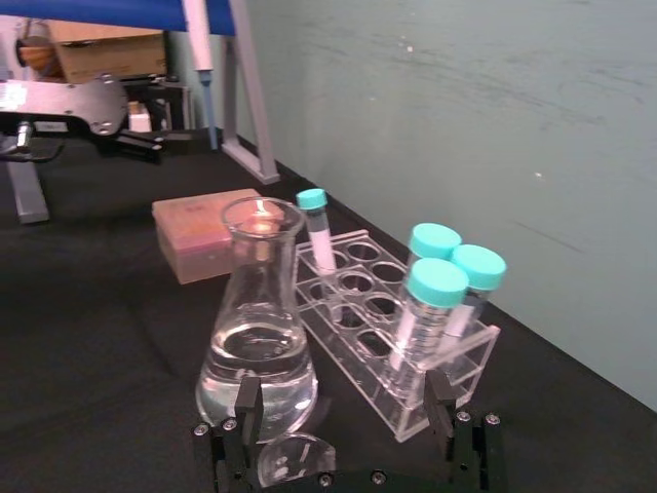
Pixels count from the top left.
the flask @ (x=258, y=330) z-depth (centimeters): 23.9
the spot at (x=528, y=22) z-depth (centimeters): 57.4
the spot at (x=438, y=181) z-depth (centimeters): 77.2
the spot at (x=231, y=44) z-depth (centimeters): 59.0
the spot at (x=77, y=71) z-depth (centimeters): 168.2
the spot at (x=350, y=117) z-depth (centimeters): 92.8
